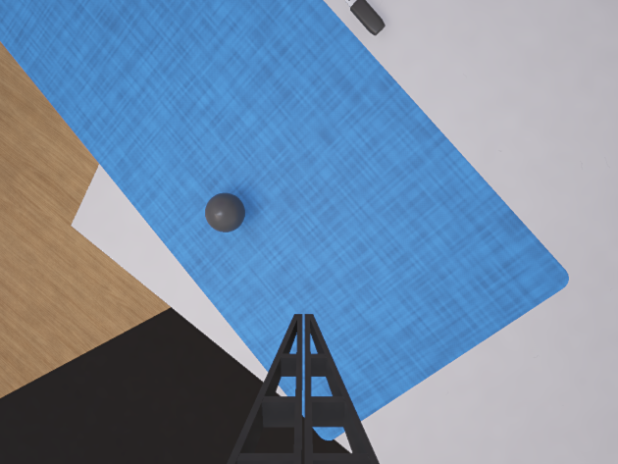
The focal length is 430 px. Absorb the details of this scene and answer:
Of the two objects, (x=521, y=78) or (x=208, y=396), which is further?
(x=208, y=396)

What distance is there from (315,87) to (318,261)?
18.0 cm

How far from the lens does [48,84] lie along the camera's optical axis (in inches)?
20.65

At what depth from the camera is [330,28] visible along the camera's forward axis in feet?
1.38

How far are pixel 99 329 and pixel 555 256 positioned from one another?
1.57 metres

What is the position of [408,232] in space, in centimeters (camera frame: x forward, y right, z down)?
(42.7, 10.0, 0.1)

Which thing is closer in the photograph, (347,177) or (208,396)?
(347,177)

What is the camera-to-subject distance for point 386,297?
0.44 meters

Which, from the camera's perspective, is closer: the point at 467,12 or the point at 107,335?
the point at 467,12

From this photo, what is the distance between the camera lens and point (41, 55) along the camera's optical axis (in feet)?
1.71

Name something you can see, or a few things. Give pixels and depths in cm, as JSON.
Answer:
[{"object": "plug", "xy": [365, 14], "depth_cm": 40.1}, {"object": "ball", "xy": [225, 212], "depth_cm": 43.7}]

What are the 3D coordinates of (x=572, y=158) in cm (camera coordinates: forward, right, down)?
(37.8, 23.3, -6.5)

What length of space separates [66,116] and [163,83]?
0.473 feet

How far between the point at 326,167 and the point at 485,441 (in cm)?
32.6

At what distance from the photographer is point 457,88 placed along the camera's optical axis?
0.40m

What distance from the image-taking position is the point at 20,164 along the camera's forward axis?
1.55 metres

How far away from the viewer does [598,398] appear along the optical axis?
0.40m

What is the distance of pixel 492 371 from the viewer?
0.42m
